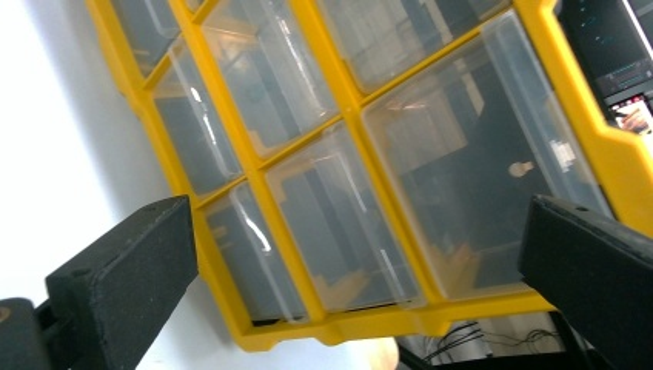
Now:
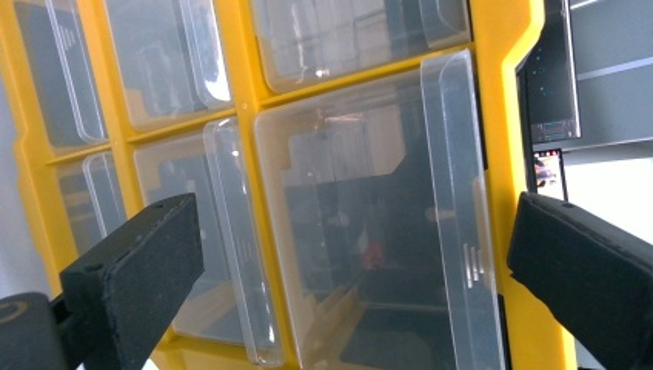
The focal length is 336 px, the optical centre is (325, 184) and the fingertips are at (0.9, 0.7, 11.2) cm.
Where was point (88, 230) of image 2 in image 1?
[236, 254]
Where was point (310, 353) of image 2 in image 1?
[451, 283]
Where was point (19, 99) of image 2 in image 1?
[170, 166]
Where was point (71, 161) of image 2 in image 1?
[215, 199]
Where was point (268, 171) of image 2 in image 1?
[383, 156]
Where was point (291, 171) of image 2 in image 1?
[397, 154]
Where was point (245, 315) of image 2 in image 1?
[391, 275]
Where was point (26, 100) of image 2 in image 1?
[175, 166]
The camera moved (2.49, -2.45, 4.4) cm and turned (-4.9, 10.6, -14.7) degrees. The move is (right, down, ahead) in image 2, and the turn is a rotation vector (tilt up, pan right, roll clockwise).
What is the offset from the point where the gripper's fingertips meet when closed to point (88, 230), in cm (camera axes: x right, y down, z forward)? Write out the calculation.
In image 1: (236, 254)
Lens distortion: small
Corrected for the turn = (236, 254) rotated by (4.9, -10.6, 14.7) degrees = (155, 194)
Parallax in x = 155 - 88 = 67 px
Pixels from centre = 155 - 325 = -170 px
Depth = (focal length * move right - pixels from centre * move ahead) / parallax = (336 * 2.49 - (-170) * 4.4) / 67 = (836.64 - (-748)) / 67 = 1584.64 / 67 = 23.7 cm
Right of the camera ≈ -16.9 cm
Down from the camera ≈ 3.2 cm
From the fingertips = (right, down, depth) - fingertips = (-16.9, 3.2, 23.7) - (0.9, 0.7, 11.2) = (-17.8, 2.5, 12.5) cm
Between the fingers? no
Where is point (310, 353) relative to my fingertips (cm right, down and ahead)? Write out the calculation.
In image 1: (451, 283)
Lens distortion: small
Corrected for the turn = (451, 283) rotated by (4.9, -10.6, 14.7) degrees = (359, 268)
Parallax in y = 268 - 353 = -85 px
Pixels from centre = 268 - 184 = 84 px
Depth = (focal length * move down - pixels from centre * move ahead) / parallax = (336 * (-2.45) - 84 * 4.4) / (-85) = (-823.2 - 369.6) / (-85) = -1192.8 / (-85) = 14.0 cm
Right of the camera = (x - centre x) * depth / focal length = (310 - 325) * 14.0 / 336 = -0.6 cm
Down from the camera = (y - centre y) * depth / focal length = (353 - 184) * 14.0 / 336 = 7.0 cm
From the fingertips = (right, down, depth) - fingertips = (-0.6, 7.0, 14.0) - (0.9, 0.7, 11.2) = (-1.5, 6.3, 2.8) cm
Between the fingers? no
